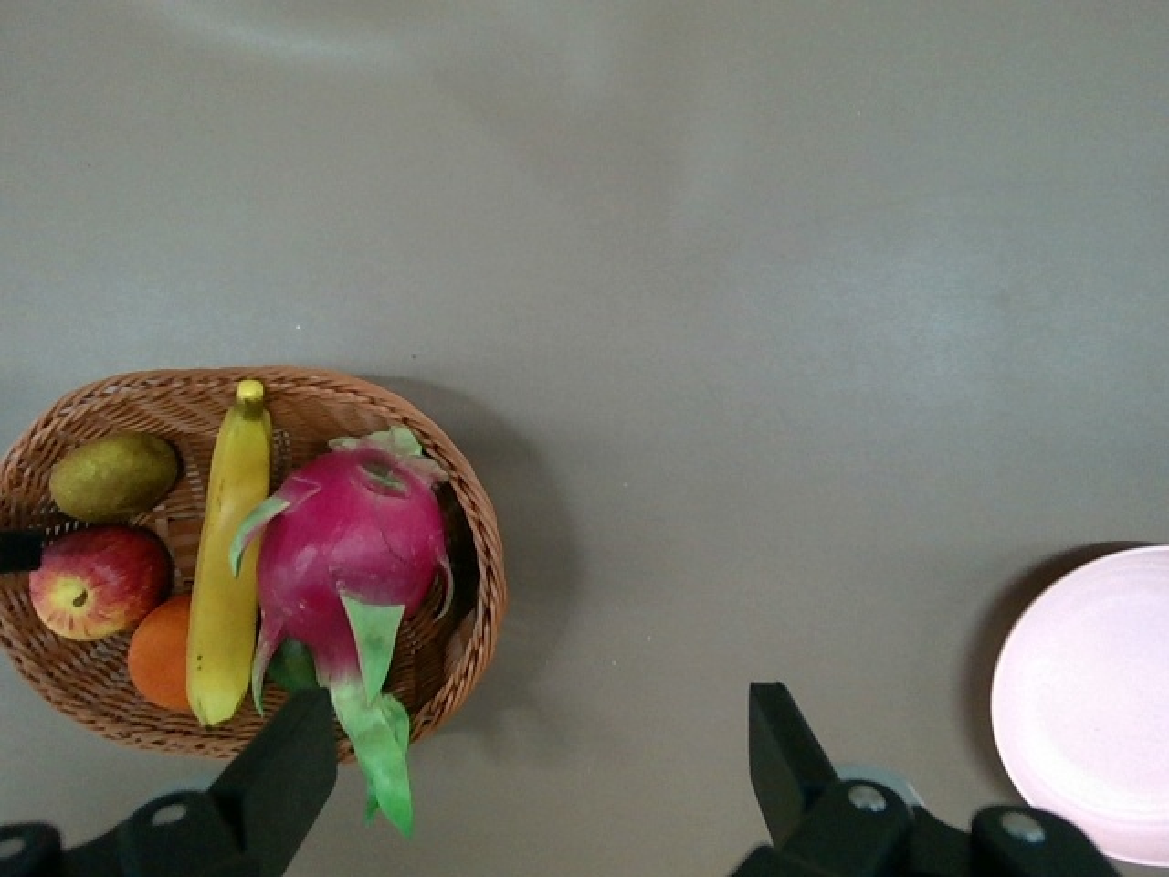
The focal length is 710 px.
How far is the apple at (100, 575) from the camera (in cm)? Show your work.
Actual size ≈ 6.9 cm
Edge pixels: (91, 529), (112, 635)
Size in pixels = √((112 - 91)² + (635 - 529)²) = 108 px
Distance = focal length × actual size / size in pixels = 710 × 6.9 / 108 = 45.4 cm
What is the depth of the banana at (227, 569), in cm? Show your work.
Actual size ≈ 19.1 cm
Edge pixels: (213, 723), (245, 381)
Size in pixels = √((245 - 213)² + (723 - 381)²) = 343 px
Distance = focal length × actual size / size in pixels = 710 × 19.1 / 343 = 39.5 cm
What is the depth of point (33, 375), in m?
0.507
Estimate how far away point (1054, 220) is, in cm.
42.1
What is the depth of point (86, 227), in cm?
49.3
